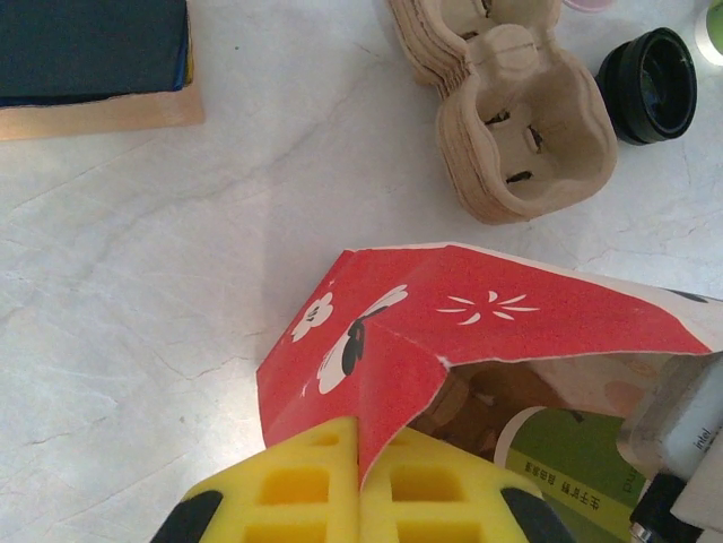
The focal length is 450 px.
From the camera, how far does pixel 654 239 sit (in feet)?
1.343

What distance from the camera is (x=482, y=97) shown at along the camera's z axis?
29.4 centimetres

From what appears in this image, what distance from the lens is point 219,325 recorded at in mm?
317

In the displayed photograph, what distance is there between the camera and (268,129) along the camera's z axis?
0.333m

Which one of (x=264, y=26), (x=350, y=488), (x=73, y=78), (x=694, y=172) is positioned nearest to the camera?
(x=350, y=488)

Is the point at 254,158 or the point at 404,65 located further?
the point at 404,65

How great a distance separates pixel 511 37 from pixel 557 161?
0.094 metres

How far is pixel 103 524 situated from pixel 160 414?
0.078 metres

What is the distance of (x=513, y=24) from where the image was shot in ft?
0.950

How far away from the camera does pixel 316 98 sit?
34.3 cm

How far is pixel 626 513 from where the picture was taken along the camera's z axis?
167 mm

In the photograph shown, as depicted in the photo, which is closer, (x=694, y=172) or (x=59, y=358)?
(x=59, y=358)

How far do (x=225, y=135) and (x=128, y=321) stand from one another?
149 mm

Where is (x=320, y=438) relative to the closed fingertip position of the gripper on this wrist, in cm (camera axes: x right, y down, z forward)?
(-0.7, -0.5, -1.3)

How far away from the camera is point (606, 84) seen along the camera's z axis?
37.0 centimetres

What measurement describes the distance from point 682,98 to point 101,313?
0.503 metres

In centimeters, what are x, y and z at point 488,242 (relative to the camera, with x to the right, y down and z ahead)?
(11.2, -2.5, 37.1)

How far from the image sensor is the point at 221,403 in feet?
1.031

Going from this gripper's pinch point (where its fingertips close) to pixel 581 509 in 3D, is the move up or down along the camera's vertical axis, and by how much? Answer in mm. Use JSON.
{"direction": "down", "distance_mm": 66}

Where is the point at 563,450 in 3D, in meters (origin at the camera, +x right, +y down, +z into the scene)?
(0.101, 0.086, 0.213)

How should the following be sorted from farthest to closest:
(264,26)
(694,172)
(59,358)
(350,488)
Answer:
(694,172)
(264,26)
(59,358)
(350,488)

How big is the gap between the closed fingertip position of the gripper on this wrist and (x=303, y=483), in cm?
2.4

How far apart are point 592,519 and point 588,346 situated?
0.484ft

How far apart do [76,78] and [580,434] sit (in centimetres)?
33.6

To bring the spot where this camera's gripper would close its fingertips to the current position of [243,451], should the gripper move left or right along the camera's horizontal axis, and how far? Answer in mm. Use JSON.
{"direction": "left", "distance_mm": 81}

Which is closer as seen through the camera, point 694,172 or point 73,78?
point 73,78

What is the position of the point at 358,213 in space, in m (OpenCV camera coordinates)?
(0.003, -0.046, 0.345)
